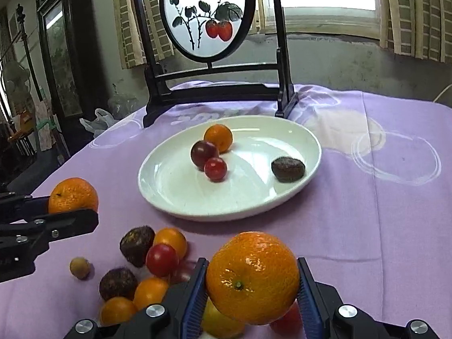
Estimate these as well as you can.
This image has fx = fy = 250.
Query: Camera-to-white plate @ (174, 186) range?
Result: approx. 33.2 cm
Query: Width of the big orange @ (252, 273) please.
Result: approx. 3.9 cm
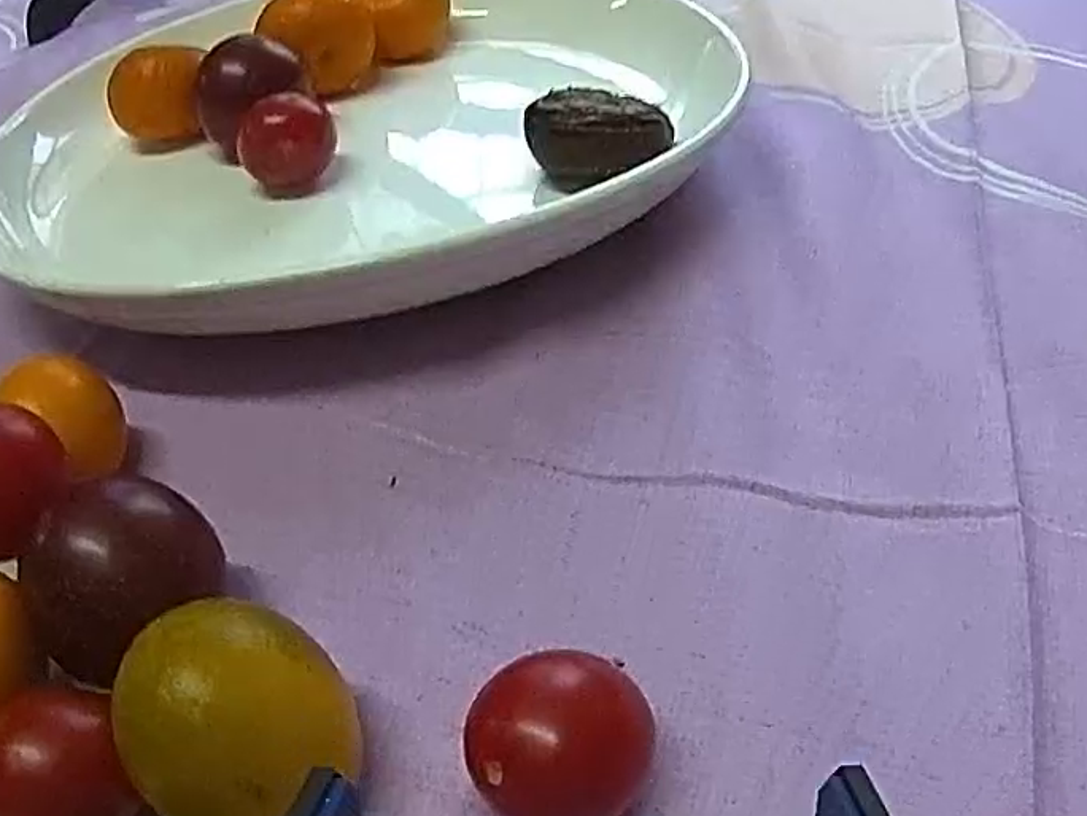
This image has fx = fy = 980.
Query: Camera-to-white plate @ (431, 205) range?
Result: approx. 26.8 cm
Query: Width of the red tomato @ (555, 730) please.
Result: approx. 2.7 cm
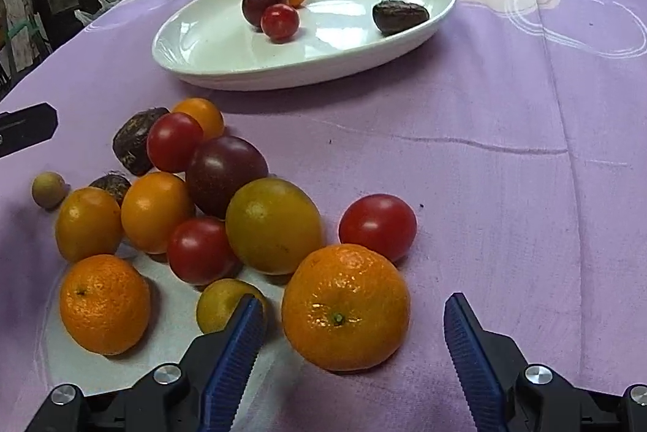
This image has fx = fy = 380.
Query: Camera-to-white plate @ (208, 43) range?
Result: approx. 30.2 cm
